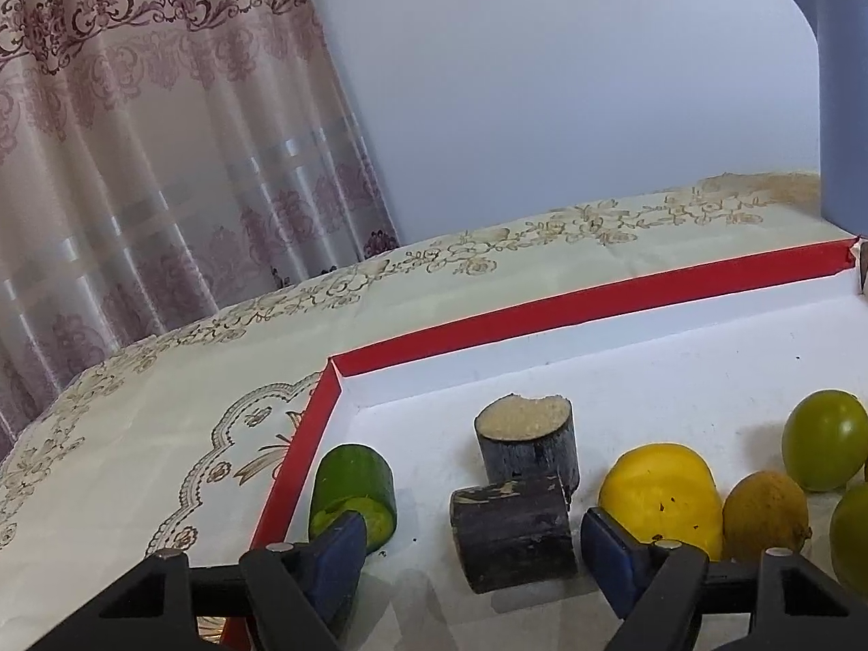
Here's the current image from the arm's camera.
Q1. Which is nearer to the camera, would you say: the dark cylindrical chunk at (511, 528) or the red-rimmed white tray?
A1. The dark cylindrical chunk.

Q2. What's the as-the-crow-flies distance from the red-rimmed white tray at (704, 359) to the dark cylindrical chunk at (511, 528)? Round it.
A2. Approximately 15 cm.

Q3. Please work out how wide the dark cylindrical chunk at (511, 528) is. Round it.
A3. Approximately 3 cm.

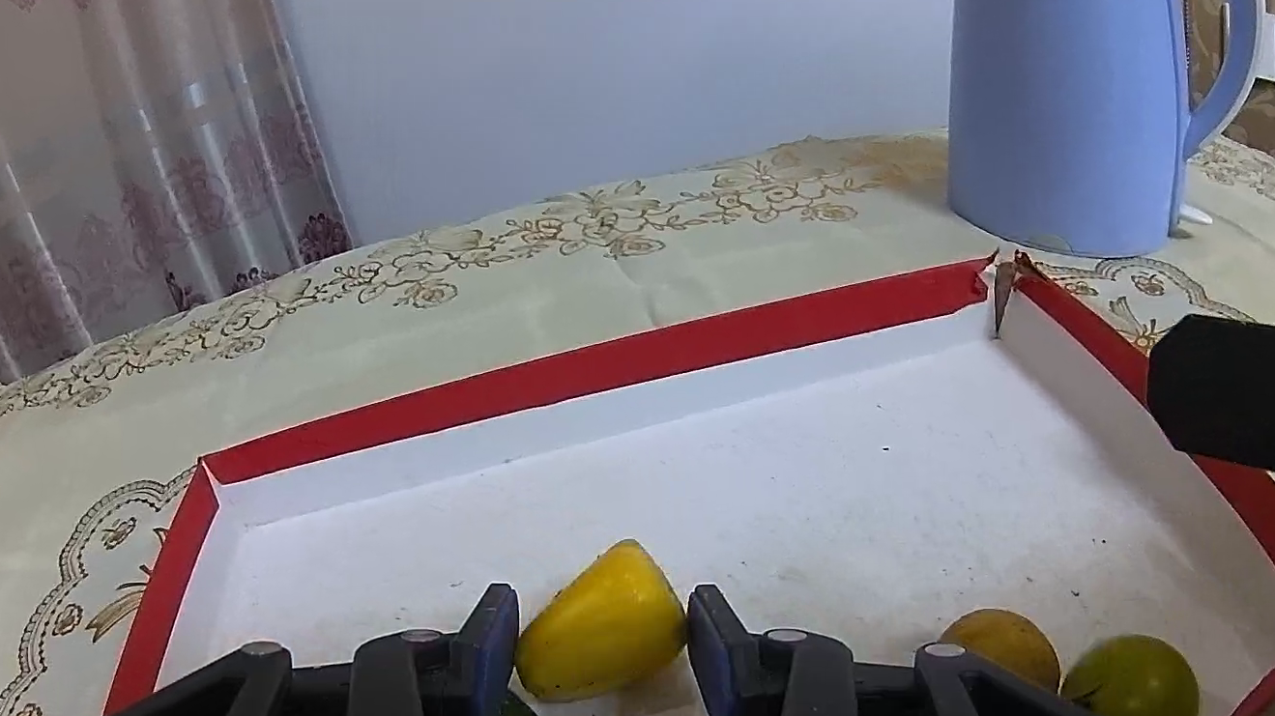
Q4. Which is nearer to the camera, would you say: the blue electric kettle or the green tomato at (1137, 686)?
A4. The green tomato.

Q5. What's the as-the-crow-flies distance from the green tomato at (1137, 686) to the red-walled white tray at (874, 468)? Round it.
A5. Approximately 12 cm.

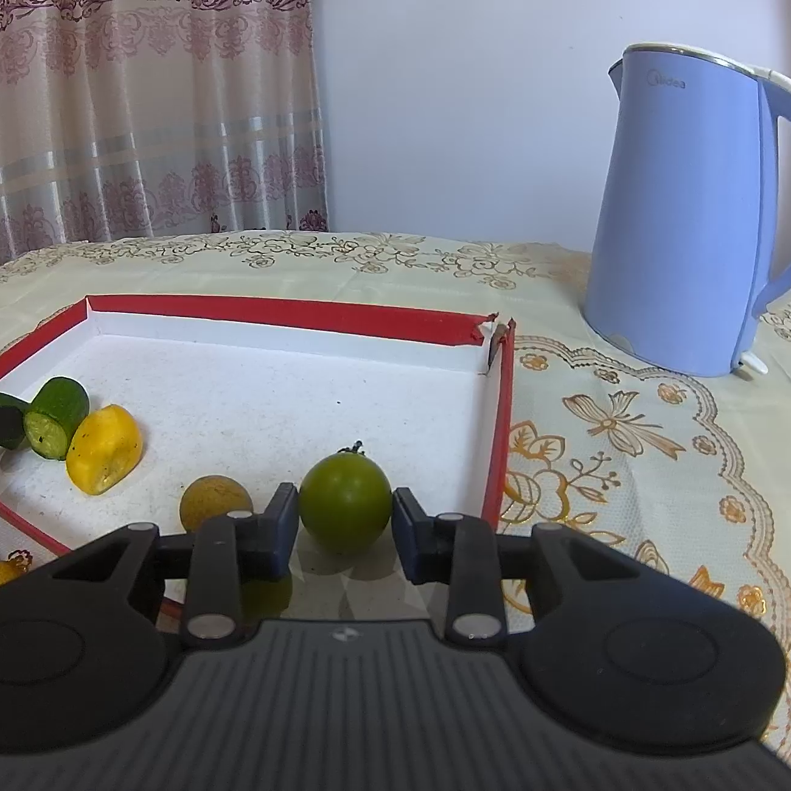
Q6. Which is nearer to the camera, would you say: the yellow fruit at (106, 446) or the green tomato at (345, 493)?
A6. The green tomato.

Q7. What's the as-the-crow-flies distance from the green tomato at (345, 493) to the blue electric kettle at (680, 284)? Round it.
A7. Approximately 27 cm.

